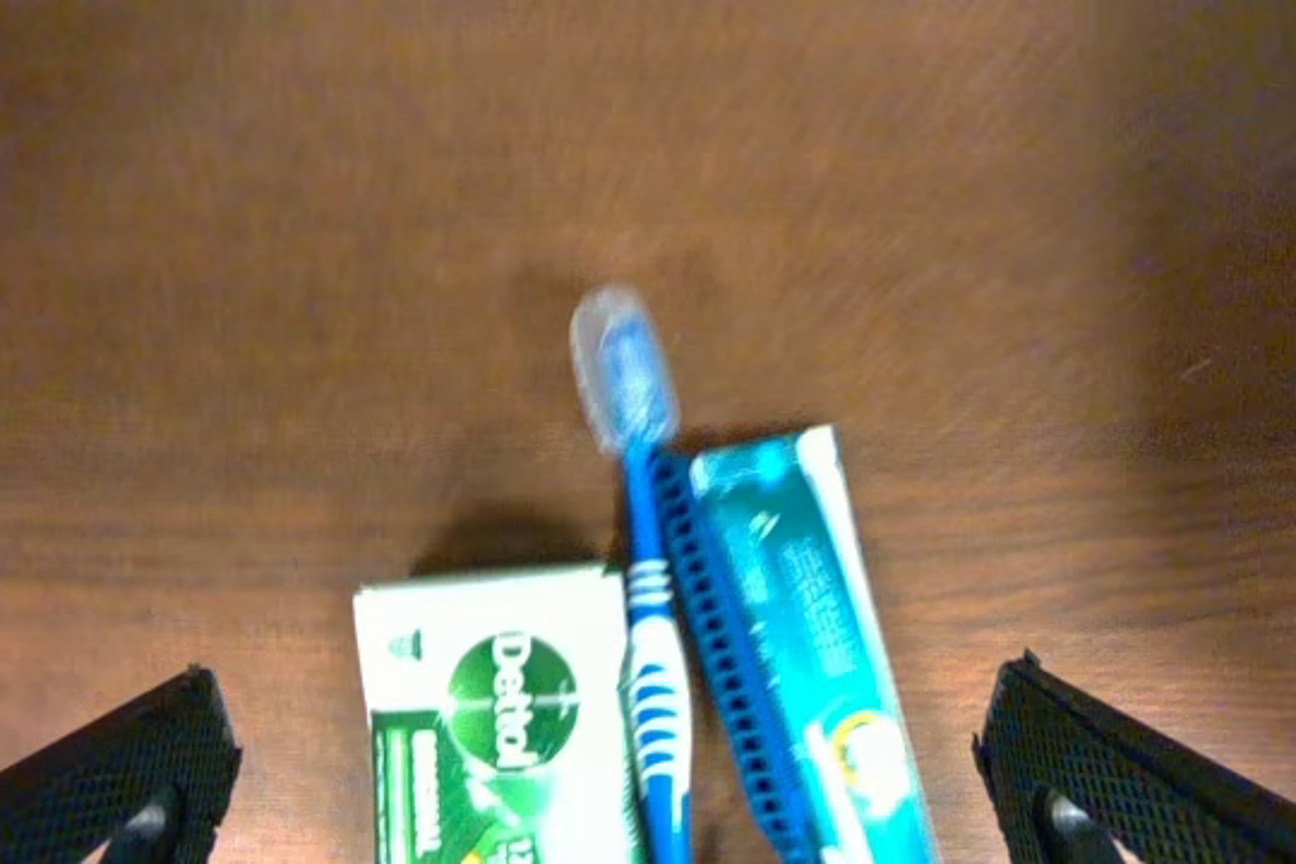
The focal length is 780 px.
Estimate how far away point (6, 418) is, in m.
0.205
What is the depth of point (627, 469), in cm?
18.2
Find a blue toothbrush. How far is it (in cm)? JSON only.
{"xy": [620, 363], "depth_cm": 16.9}
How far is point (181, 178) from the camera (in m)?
0.211
